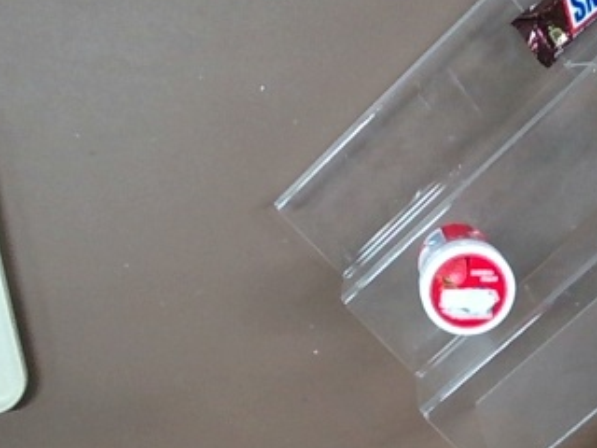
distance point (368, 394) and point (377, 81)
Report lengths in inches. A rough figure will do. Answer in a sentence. Measured point to point, point (368, 394) and point (377, 81) are 10 inches apart.
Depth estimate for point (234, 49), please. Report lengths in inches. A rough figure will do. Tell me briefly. In camera coordinates, point (234, 49) has a depth of 22 inches.
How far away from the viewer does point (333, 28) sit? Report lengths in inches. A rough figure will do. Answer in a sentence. Seen from the camera, point (333, 28) lies at a depth of 22 inches.
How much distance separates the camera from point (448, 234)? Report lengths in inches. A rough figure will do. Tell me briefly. The camera's distance to point (448, 234) comes out to 17 inches.
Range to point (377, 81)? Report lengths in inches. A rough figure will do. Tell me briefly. The distance between the lens and point (377, 81) is 22 inches.
